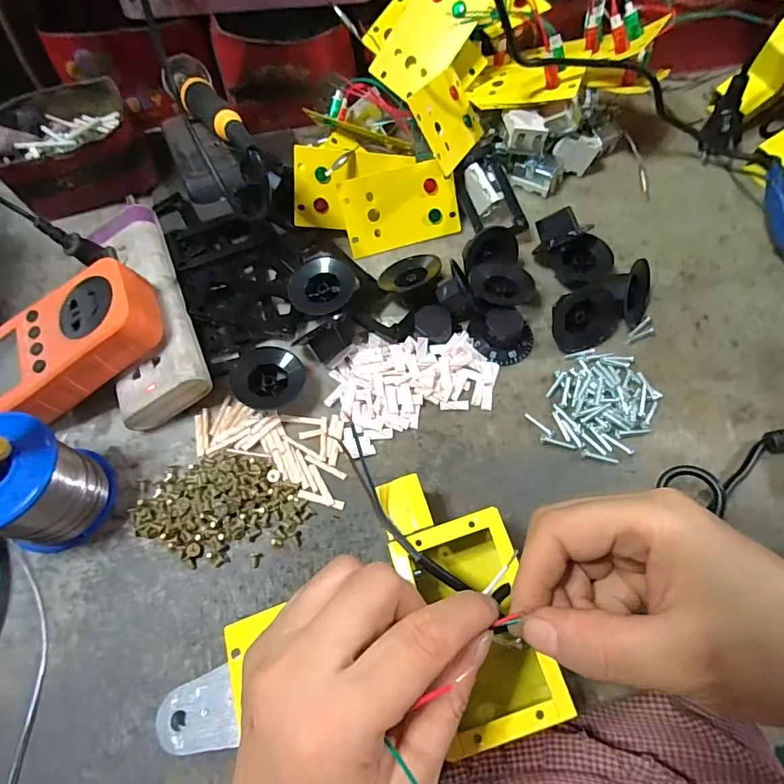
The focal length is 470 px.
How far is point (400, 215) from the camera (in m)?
0.38
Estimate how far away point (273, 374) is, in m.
0.31
